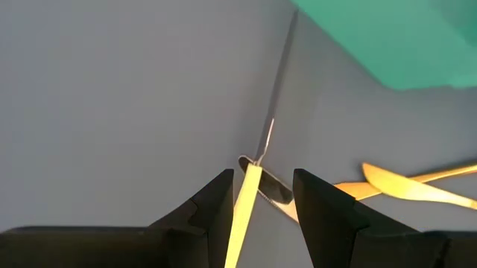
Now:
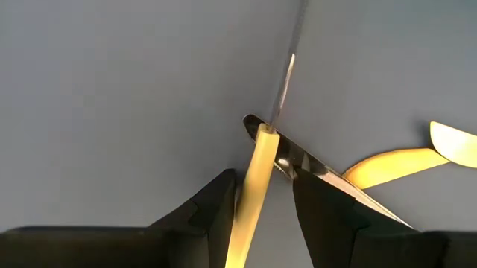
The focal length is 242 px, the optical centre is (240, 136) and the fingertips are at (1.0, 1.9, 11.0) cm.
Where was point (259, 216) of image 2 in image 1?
[248, 230]
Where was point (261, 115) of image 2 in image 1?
[249, 155]
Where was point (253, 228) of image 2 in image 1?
[243, 236]
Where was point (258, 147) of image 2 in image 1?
[247, 176]
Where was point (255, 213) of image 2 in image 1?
[245, 225]
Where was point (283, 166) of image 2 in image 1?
[265, 193]
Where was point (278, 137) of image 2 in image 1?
[261, 168]
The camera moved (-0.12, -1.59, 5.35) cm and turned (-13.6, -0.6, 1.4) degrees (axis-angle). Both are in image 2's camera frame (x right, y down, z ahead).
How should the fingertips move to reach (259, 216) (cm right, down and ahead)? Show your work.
Match in image 1: (248, 230)
Lens distortion: small
Corrected for the turn = (248, 230) rotated by (13.6, 0.6, -1.4) degrees = (251, 168)
Shift in y = 168 - 216 = -48 px
Pixels from centre = 168 - 136 = 32 px
Depth = (focal length × move down - pixels from centre × move ahead) / shift = (242 × (-1.59) - 32 × 5.35) / (-48) = (-384.78 - 171.2) / (-48) = -555.98 / (-48) = 11.6 cm
Right of the camera = (x - centre x) × depth / focal length = (259 - 240) × 11.6 / 242 = 0.9 cm
Down from the camera = (y - centre y) × depth / focal length = (216 - 136) × 11.6 / 242 = 3.8 cm
From the fingertips = (right, down, depth) - fingertips = (0.9, 3.8, 11.6) - (1.0, 1.9, 11.0) = (-0.1, 1.9, 0.6) cm
If I closed now, would that point be between the fingertips? no
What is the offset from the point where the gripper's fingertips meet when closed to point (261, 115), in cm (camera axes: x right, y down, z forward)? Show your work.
Match in image 1: (249, 155)
Lens distortion: small
Corrected for the turn = (249, 155) rotated by (13.6, 0.6, -1.4) degrees = (251, 97)
Shift in y = 97 - 115 = -18 px
Pixels from centre = 97 - 136 = -39 px
Depth = (focal length × move down - pixels from centre × move ahead) / shift = (242 × (-1.59) - (-39) × 5.35) / (-18) = (-384.78 - (-208.65)) / (-18) = -176.13 / (-18) = 9.8 cm
Right of the camera = (x - centre x) × depth / focal length = (261 - 240) × 9.8 / 242 = 0.9 cm
Down from the camera = (y - centre y) × depth / focal length = (115 - 136) × 9.8 / 242 = -0.9 cm
From the fingertips = (right, down, depth) - fingertips = (0.9, -0.9, 9.8) - (1.0, 1.9, 11.0) = (-0.1, -2.8, -1.2) cm
If I closed now, would that point be between the fingertips? no
